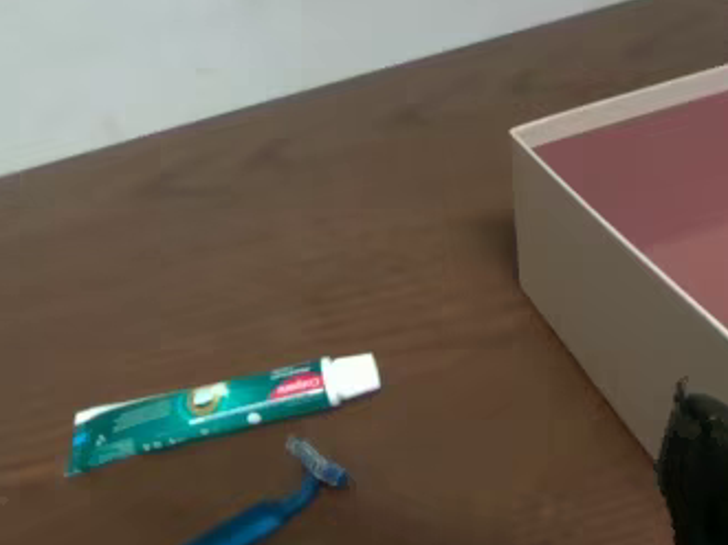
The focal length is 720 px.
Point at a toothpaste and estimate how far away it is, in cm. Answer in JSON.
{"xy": [133, 427], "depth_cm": 32.2}
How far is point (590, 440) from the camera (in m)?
0.28
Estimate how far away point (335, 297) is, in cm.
38.5
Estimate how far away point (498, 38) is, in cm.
64.2
